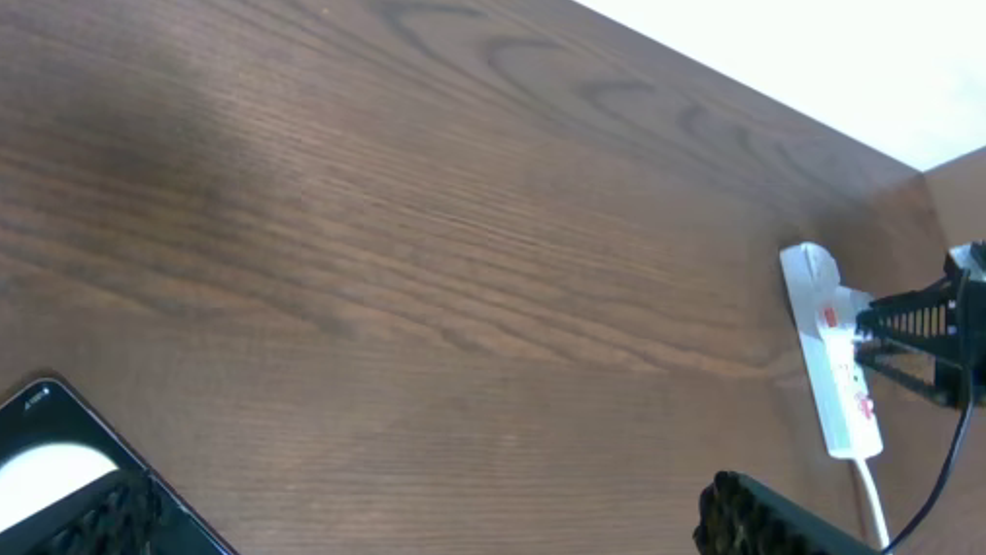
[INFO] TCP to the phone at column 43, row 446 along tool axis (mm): 136
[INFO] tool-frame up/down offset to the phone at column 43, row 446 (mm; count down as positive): 105
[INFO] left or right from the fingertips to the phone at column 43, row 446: left
